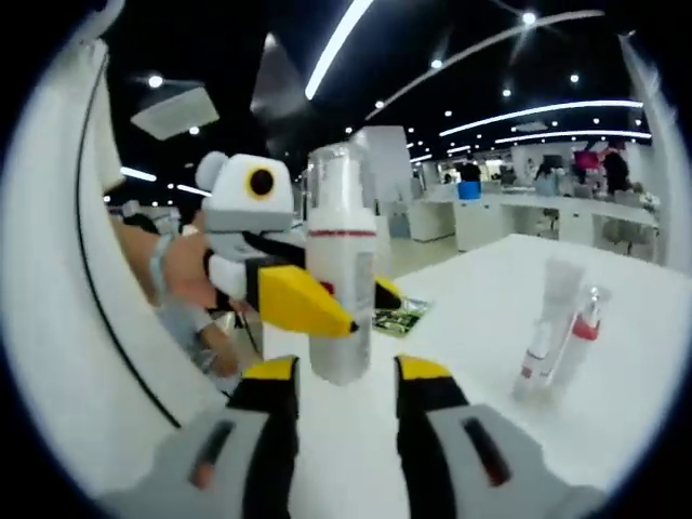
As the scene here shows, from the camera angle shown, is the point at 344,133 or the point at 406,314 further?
the point at 344,133

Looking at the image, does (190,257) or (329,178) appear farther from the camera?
(190,257)

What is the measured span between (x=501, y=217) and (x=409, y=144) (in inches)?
139.41

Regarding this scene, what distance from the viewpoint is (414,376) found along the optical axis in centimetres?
8.6

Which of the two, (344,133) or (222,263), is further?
(344,133)

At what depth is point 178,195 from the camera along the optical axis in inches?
171.12

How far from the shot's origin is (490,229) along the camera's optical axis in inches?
93.69

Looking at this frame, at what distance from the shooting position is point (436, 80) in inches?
104.85

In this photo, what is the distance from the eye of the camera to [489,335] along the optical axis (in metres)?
0.353

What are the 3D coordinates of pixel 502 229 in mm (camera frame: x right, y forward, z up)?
(1864, 2264, 338)

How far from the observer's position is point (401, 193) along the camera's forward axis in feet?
14.107

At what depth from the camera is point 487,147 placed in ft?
15.541

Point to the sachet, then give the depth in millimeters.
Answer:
(400, 316), 492 millimeters

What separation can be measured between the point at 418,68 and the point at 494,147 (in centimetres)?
371.6

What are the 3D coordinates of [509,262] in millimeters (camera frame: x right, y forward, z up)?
(559, 638, -15)

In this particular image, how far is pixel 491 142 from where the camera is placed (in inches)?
181.97

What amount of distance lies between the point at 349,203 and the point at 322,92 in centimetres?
386.3

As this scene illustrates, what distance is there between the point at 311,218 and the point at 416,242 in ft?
13.179
